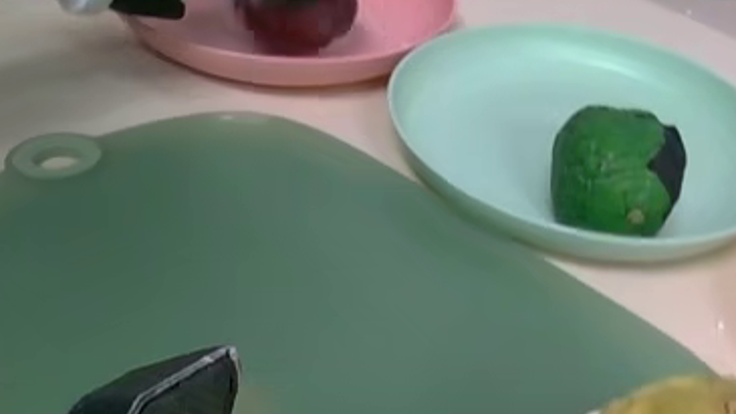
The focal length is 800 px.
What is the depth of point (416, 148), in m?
0.37
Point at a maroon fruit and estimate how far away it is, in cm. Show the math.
Position in the image: (289, 27)
Edges: (246, 27), (355, 17)
Size in pixels = √((355 - 246)² + (27 - 17)²) = 109 px
True size ≈ 5.7 cm
Distance from the camera = focal length × true size / size in pixels = 800 × 5.7 / 109 = 41.8 cm
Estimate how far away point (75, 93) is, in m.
0.38
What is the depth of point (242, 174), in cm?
34.6
